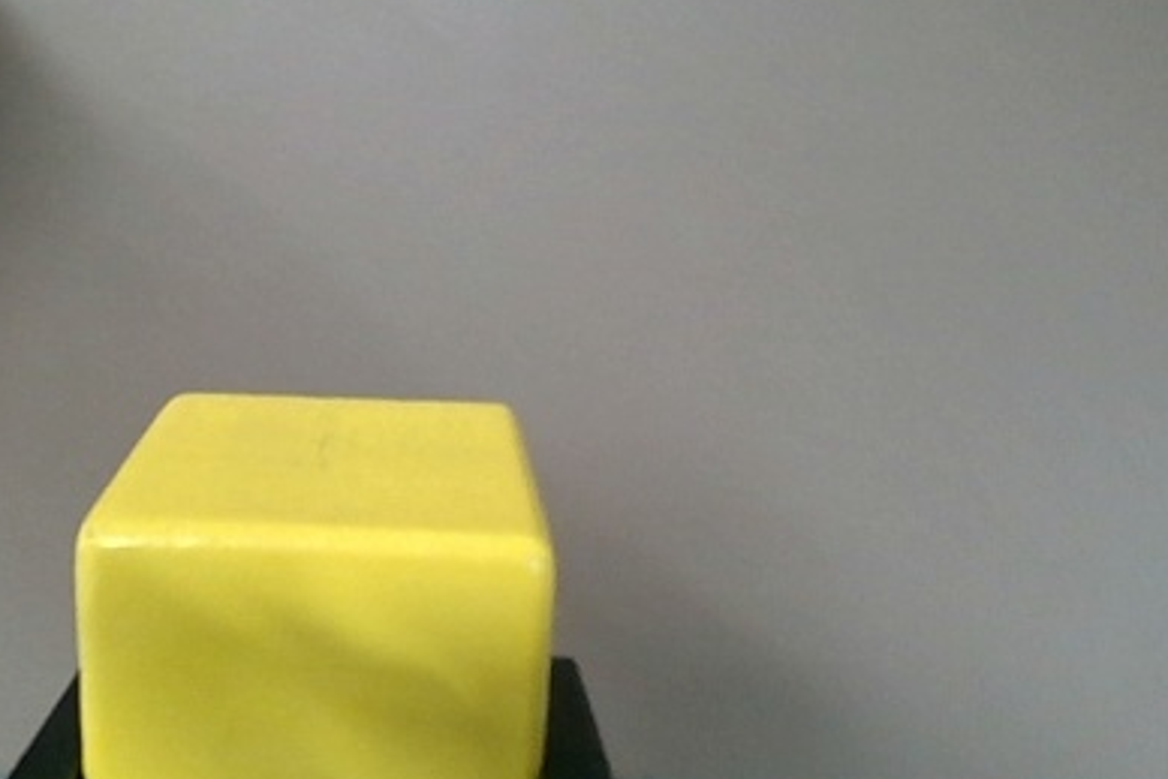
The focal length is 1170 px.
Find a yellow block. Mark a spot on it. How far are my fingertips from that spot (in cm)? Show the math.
Where the fingertips would meet: at (337, 723), depth ≈ 16.4 cm
Yellow block: at (317, 578), depth ≈ 12.0 cm
Forward = object depth - fingertip depth = 12.0 - 16.4 = -4.4 cm
Right of the fingertips ≈ 0.1 cm
Down from the fingertips ≈ -3.1 cm
Distance = √(forward² + right² + down²) = √((-4.4)² + 0.1² + (-3.1)²) = 5.4 cm
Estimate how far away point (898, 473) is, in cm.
35.1
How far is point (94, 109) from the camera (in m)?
0.381
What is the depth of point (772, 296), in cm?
35.4
